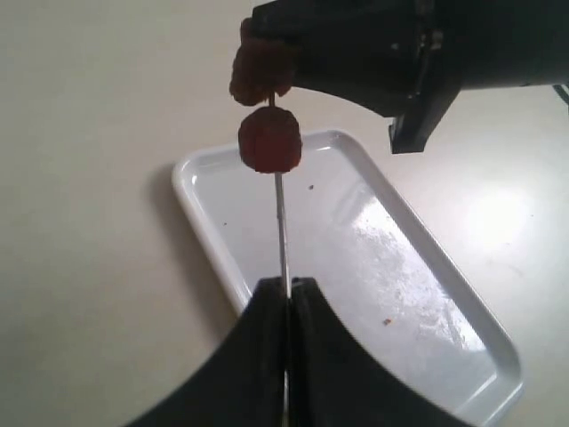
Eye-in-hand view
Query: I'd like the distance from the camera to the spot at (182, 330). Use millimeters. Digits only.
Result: 254
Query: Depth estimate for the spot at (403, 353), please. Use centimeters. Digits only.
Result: 30.1
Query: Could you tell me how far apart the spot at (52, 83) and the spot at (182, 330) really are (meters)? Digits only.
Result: 0.208
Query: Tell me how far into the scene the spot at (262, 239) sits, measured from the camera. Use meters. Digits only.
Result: 0.312
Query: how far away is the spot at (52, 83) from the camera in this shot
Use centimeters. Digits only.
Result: 32.5
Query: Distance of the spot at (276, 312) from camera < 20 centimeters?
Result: yes
